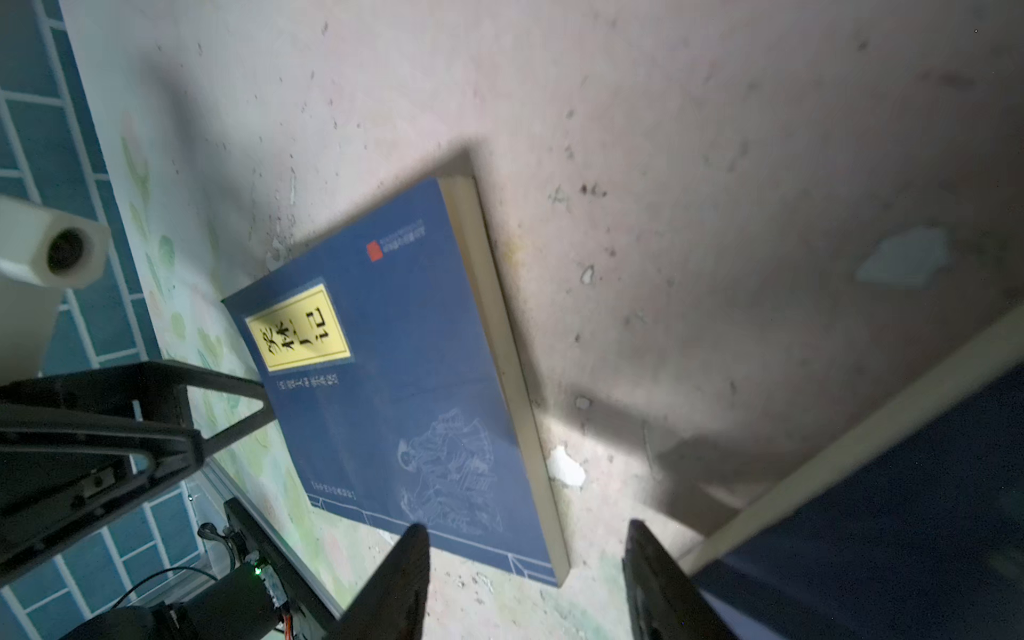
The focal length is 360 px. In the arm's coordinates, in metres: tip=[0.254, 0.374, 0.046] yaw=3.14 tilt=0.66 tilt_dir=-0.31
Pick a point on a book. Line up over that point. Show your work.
Book: pixel (375, 327)
Where the gripper would land: (572, 477)
Offset right in the picture ≈ -0.075 m
Offset up in the picture ≈ 0.040 m
Picture right, in the arm's axes = (cos(yaw), sin(yaw)) = (cos(3.14), sin(3.14)) = (-1.000, 0.002)
Picture up, in the arm's axes = (-sin(yaw), cos(yaw)) = (-0.002, -1.000)
Move = offset right × picture right + offset up × picture up = -0.075 × (-1.000, 0.002) + 0.040 × (-0.002, -1.000) = (0.075, -0.040) m
New position = tip + move = (0.254, 0.374) + (0.075, -0.040) = (0.329, 0.334) m
Distance to move = √(0.075² + (-0.040)²) = 0.085 m
Lined up already (within 0.02 m)? 0.085 ≥ 0.02, so no
